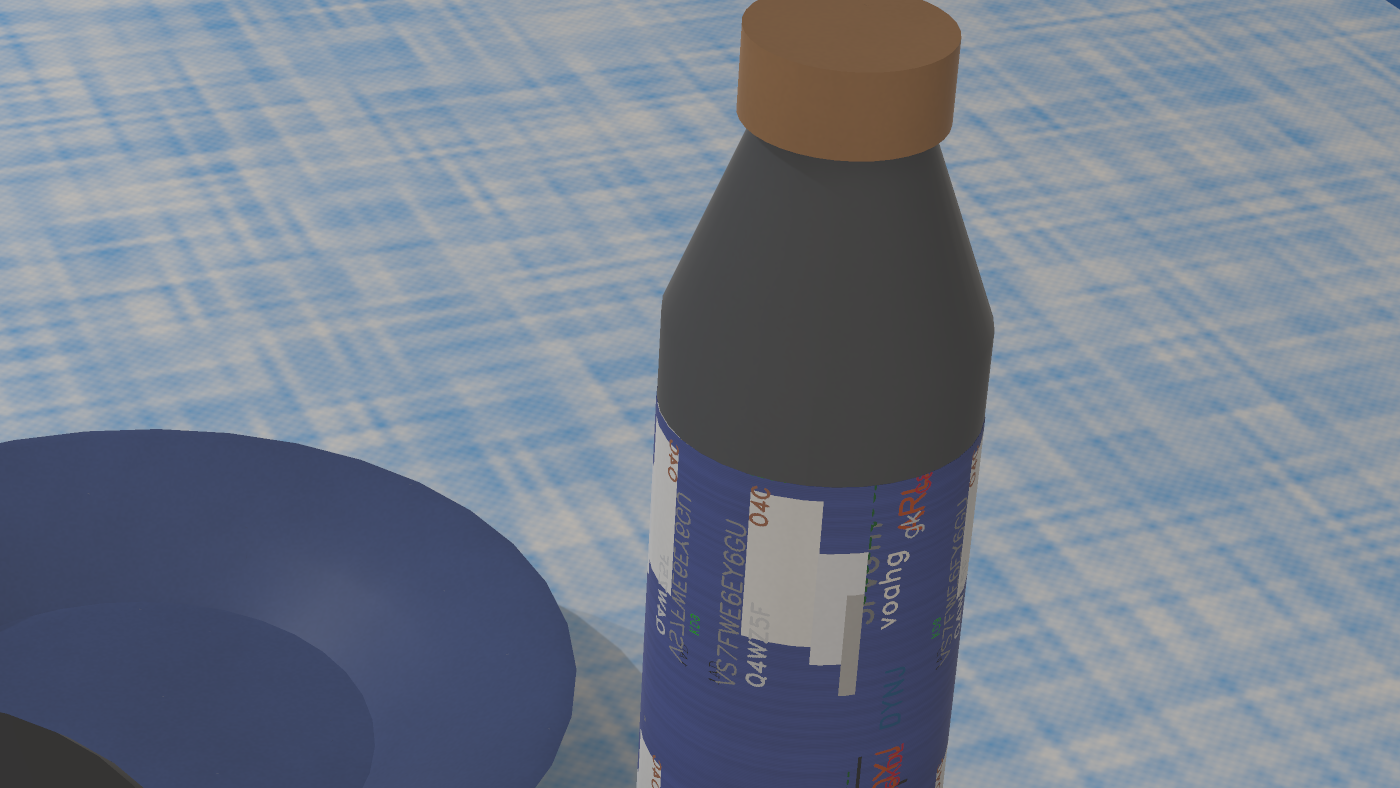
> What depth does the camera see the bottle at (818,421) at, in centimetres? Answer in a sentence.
It's 41.1 centimetres away.
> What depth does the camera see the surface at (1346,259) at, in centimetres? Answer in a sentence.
It's 67.7 centimetres away.
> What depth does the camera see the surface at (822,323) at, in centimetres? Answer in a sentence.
It's 40.7 centimetres away.
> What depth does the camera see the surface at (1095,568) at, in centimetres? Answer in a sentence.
It's 56.1 centimetres away.
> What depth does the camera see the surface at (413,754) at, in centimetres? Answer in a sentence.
It's 48.8 centimetres away.
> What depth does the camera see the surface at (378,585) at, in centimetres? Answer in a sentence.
It's 52.4 centimetres away.
